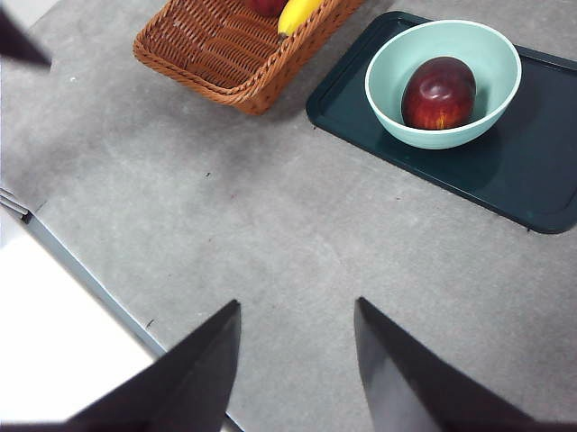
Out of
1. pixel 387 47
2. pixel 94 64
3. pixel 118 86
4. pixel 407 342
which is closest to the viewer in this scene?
pixel 407 342

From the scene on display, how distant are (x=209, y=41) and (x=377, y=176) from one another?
290mm

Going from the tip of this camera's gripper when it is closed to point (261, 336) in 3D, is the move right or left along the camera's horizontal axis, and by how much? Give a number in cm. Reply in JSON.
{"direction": "left", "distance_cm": 2.9}

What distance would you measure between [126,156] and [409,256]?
33.7 centimetres

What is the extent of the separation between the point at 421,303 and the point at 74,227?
367 mm

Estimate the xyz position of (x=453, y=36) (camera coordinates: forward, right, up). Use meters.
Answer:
(0.358, 0.139, 0.157)

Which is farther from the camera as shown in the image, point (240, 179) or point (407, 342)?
point (240, 179)

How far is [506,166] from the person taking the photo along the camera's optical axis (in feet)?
1.114

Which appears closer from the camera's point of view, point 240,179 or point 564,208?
point 564,208

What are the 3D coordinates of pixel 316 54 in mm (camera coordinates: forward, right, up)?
(460, 24, 182)

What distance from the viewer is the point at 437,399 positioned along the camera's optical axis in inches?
2.82

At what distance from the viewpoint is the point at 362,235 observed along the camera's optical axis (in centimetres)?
35.1

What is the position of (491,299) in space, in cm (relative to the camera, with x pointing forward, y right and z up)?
(30.1, 14.5, -6.2)

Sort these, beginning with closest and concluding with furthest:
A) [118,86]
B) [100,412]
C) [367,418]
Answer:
[100,412]
[367,418]
[118,86]

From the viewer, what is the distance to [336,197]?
0.374m

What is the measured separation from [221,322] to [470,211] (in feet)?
0.928

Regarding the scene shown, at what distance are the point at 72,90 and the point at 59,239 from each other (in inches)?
9.12

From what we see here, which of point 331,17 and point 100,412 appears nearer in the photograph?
point 100,412

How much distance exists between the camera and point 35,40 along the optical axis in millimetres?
641

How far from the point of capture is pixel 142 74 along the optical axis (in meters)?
0.530

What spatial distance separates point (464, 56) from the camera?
0.364 metres

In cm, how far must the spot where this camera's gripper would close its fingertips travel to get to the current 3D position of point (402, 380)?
4.8

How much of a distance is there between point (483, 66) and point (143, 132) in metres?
0.367

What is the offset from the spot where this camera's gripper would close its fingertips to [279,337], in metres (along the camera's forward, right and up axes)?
(0.208, -0.014, -0.071)

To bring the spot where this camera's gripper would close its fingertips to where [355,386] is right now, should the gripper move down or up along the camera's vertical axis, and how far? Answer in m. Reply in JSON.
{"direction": "down", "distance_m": 0.097}

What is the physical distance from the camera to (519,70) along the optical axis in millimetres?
312

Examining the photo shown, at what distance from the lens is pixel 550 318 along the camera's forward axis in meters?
0.286
